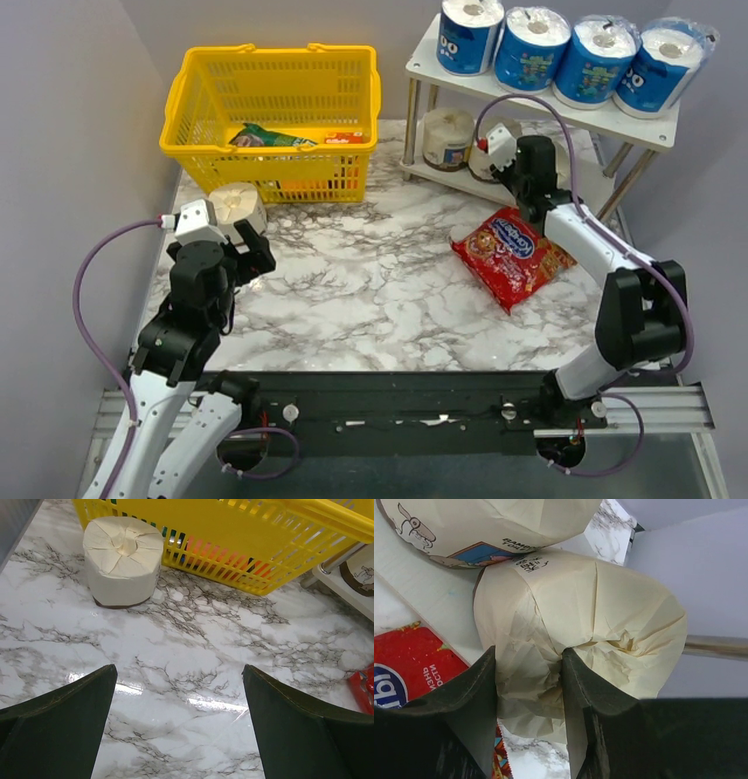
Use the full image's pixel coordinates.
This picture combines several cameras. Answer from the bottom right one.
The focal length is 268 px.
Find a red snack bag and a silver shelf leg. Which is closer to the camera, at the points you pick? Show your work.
Red snack bag: at (384, 670), depth ≈ 19.7 cm
Silver shelf leg: at (724, 646), depth ≈ 28.4 cm
Comparison: 19.7 < 28.4
Closer to the camera: red snack bag
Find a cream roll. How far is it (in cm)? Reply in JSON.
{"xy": [595, 622], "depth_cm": 13.8}
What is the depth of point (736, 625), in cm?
36.2
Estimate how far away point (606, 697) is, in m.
0.08
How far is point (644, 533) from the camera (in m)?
0.54
